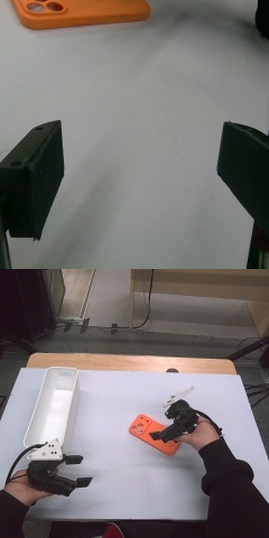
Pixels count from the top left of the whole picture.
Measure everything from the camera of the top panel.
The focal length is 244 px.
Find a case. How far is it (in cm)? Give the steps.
Pixel: (81, 11)
Edge pixels: (17, 15), (149, 15)
Apparent size = 149 - 17 = 132 px
Actual size ≈ 14.8 cm
Depth = focal length × actual size / apparent size = 244 × 14.8 / 132 = 27.4 cm
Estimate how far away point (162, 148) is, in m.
0.194
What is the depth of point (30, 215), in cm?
6.9
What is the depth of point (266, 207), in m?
0.078
